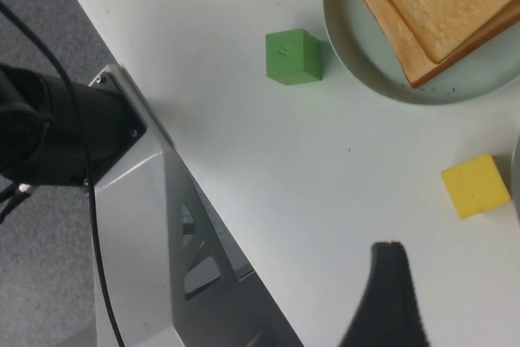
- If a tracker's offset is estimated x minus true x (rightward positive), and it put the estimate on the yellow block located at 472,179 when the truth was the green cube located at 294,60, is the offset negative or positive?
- positive
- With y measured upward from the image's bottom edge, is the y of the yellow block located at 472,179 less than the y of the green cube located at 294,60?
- yes
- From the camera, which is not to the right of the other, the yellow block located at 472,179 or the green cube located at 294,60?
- the green cube
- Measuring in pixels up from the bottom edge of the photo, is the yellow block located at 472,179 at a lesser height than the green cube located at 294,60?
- yes
